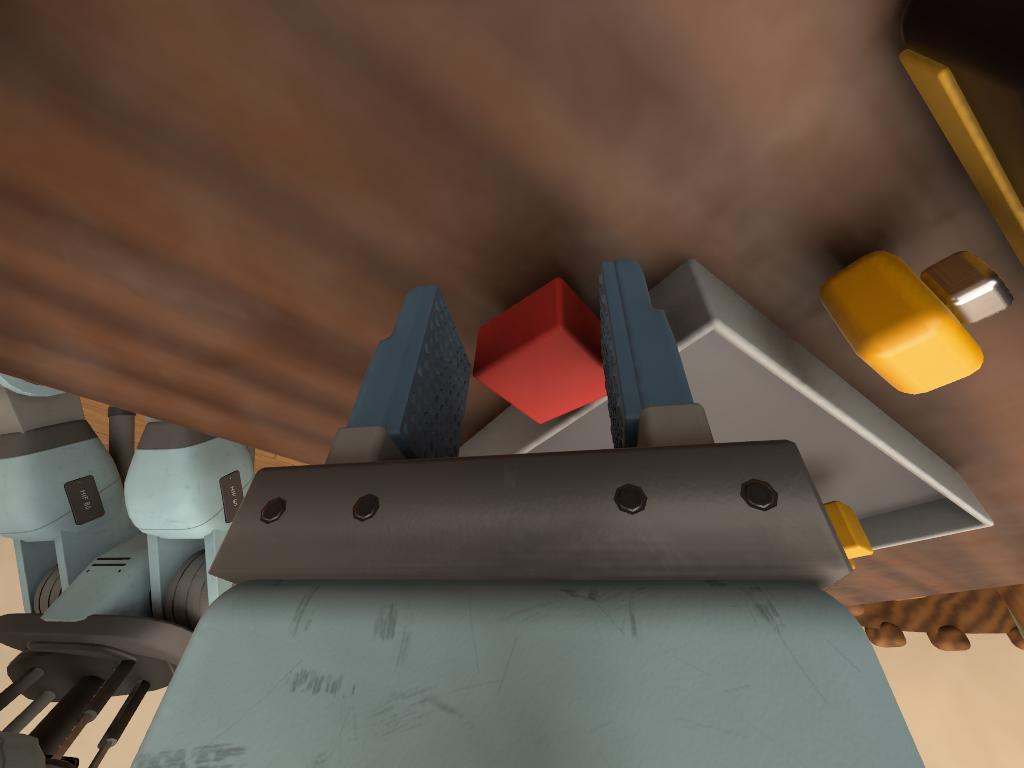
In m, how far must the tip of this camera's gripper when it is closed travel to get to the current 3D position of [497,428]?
0.10

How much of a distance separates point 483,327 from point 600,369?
0.05 m

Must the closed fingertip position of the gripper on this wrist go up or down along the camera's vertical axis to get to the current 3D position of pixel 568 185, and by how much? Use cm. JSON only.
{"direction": "up", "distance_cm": 4.3}

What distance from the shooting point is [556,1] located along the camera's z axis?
9.6 cm

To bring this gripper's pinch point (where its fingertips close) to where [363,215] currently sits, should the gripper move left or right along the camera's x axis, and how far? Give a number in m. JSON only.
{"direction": "left", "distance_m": 0.056}

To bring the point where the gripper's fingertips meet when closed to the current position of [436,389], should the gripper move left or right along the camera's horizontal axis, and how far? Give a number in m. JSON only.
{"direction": "left", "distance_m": 0.025}

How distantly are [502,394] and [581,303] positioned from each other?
0.04 m

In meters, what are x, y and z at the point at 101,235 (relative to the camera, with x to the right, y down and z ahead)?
(-0.153, -0.055, 0.151)

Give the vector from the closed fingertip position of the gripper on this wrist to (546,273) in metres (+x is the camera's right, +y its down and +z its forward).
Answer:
(0.008, -0.022, 0.026)

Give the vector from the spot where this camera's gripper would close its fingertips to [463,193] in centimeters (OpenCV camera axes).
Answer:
(-2.1, -4.2, 0.3)

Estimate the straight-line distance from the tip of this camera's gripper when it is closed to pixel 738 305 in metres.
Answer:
0.08

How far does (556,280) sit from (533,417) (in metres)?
0.05

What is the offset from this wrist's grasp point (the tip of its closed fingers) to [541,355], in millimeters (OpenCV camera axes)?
(5, 10, 4)

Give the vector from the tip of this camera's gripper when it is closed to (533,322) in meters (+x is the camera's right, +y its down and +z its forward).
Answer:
(0.002, -0.001, 0.005)

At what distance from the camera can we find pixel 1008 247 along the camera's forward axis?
0.14m

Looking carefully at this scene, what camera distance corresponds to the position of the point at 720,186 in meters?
0.13

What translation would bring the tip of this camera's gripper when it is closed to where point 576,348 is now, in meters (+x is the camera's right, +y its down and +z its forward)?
(0.016, 0.008, 0.001)

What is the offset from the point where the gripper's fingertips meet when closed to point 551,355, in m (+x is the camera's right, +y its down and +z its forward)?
(0.008, 0.010, 0.004)

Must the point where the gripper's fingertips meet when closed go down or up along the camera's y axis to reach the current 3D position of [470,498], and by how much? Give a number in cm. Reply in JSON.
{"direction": "down", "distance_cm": 3.8}

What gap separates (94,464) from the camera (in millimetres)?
786
